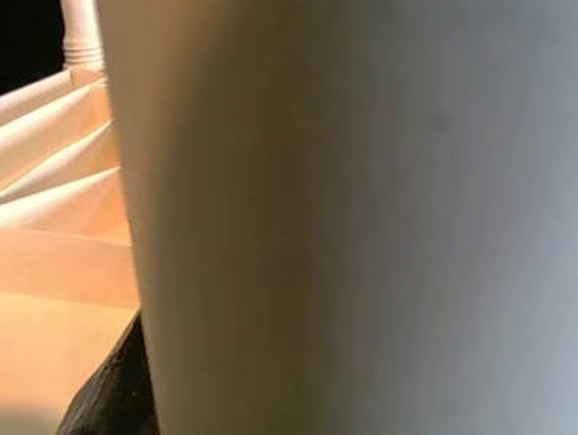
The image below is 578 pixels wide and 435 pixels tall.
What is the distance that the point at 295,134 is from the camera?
4.8 cm

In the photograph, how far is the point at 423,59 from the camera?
45mm

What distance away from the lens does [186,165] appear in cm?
5.2

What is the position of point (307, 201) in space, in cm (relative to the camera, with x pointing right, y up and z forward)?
(0.2, 0.1, 5.0)

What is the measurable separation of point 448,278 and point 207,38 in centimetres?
2.8

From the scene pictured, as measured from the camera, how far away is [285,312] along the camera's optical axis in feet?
0.175

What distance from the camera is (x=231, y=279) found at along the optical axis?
5.4 cm

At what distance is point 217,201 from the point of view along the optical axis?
0.052 m

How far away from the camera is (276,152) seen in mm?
49

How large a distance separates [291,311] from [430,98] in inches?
0.86

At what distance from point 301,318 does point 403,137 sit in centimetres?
1.8

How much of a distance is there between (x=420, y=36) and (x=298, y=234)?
19 millimetres

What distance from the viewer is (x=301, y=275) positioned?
52 mm

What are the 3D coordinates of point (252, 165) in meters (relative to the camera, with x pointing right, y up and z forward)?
(-0.003, 0.004, 0.050)

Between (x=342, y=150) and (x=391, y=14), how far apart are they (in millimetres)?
11

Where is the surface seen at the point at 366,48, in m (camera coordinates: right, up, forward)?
(0.006, 0.013, 0.045)

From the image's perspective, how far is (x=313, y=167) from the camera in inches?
1.91
